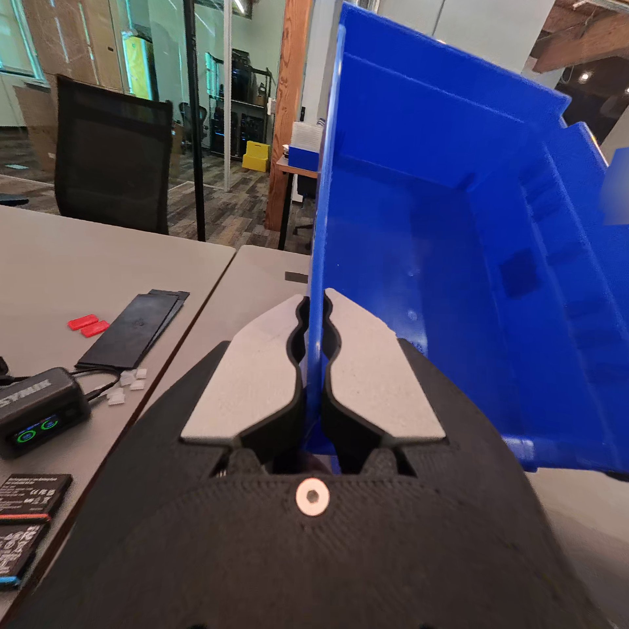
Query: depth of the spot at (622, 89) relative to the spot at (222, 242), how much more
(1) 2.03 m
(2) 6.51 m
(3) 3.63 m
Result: 1
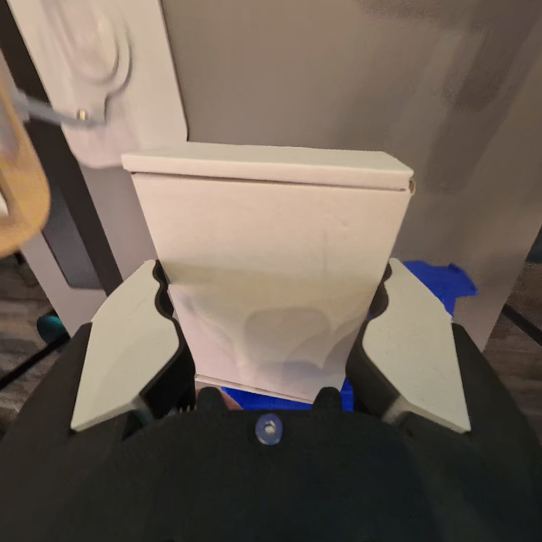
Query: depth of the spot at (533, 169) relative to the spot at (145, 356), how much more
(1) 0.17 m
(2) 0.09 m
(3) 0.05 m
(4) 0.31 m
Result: 1
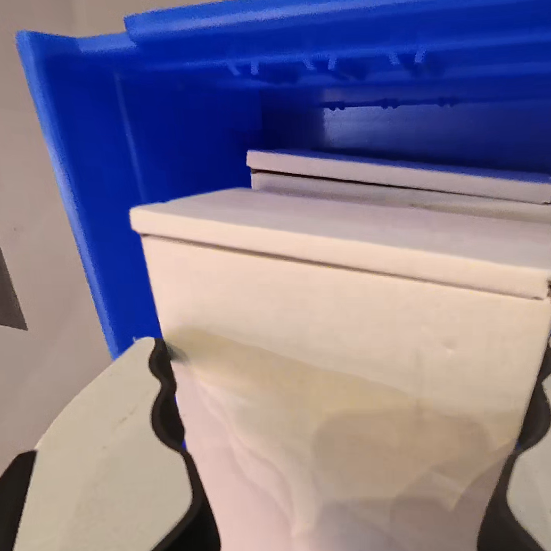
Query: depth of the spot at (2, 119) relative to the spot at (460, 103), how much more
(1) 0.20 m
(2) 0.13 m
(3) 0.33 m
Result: 2
